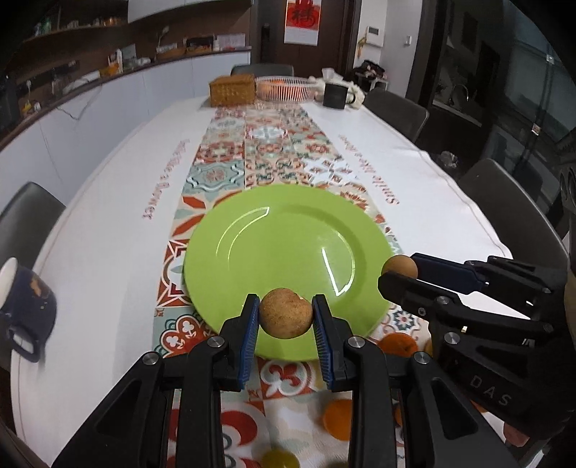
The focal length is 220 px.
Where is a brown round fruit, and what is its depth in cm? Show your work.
Position in the image: (285, 312)
Opposite edges: (259, 313), (313, 313)
Size in pixels = 313 − 259 = 54 px
Actual size ≈ 2.7 cm
Depth = focal length × actual size ÷ size in pixels = 220 × 2.7 ÷ 54 = 11.0 cm
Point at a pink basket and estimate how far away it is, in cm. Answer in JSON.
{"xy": [284, 88], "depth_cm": 66.9}
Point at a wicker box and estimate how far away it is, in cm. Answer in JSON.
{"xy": [232, 90], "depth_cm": 61.2}
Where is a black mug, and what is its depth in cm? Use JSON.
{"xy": [335, 94], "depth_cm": 64.9}
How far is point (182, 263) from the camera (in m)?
0.23
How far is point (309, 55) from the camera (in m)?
1.60
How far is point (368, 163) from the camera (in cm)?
40.5
